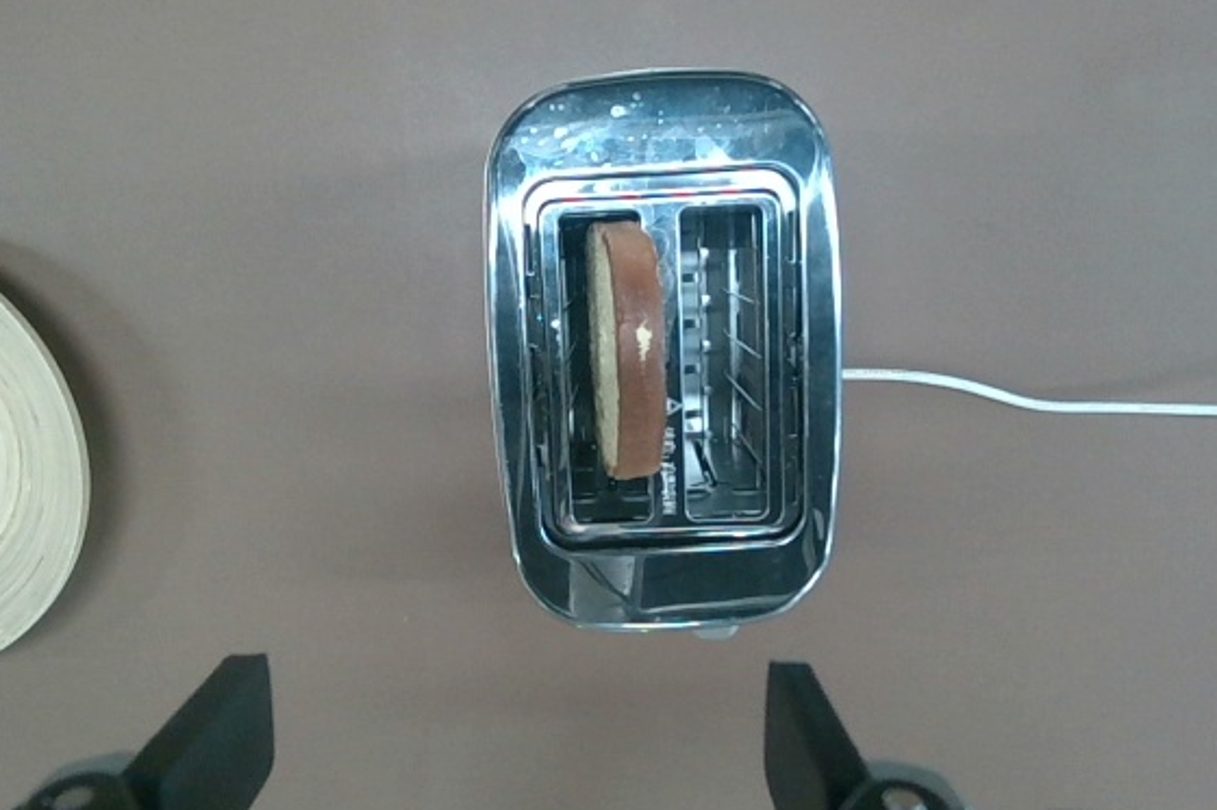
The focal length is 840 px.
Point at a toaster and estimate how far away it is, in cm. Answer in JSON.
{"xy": [711, 159], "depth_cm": 35.5}
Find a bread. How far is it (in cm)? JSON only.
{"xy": [624, 289], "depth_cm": 31.5}
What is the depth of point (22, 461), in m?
0.553
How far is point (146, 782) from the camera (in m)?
0.113
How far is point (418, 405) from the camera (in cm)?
56.2
